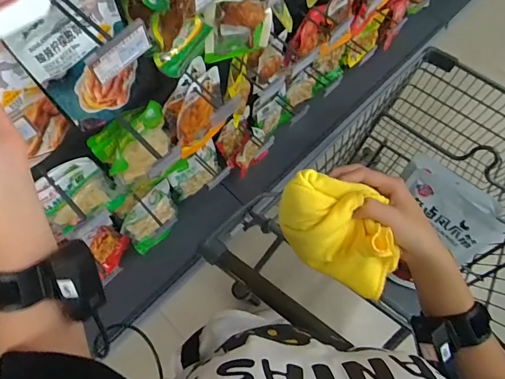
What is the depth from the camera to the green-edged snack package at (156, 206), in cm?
114.0
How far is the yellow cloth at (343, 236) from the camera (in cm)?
40.7
